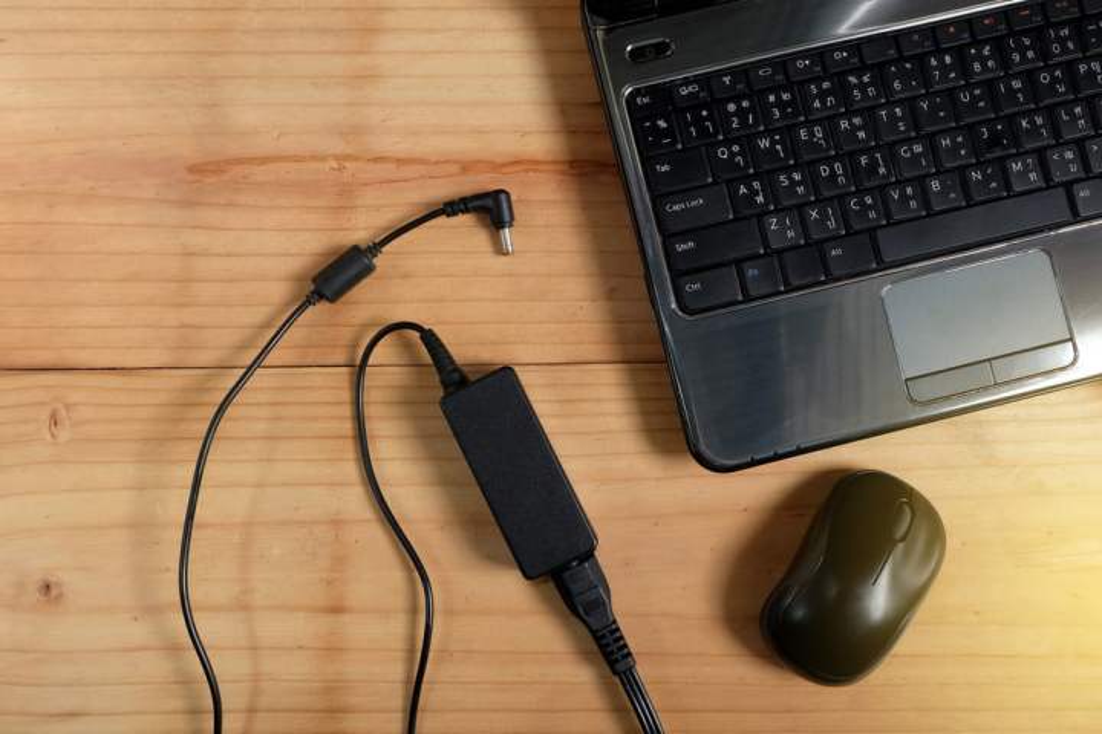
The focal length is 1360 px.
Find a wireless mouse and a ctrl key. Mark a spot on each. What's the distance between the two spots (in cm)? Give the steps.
Wireless mouse: pixel (854, 578), depth ≈ 62.2 cm
Ctrl key: pixel (709, 289), depth ≈ 62.6 cm
Difference in the image plane ≈ 14.8 cm
Depth difference = 62.6 − 62.2 = 0.4 cm
Total distance = √(difference in the image plane² + depth difference²) = √(14.8² + 0.4²) = 14.8 cm
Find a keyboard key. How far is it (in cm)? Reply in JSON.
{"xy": [974, 227], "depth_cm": 63.0}
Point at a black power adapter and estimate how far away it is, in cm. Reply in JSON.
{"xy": [519, 474], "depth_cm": 63.2}
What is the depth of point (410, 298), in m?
0.664
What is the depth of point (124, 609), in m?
0.649
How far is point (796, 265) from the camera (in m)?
0.627
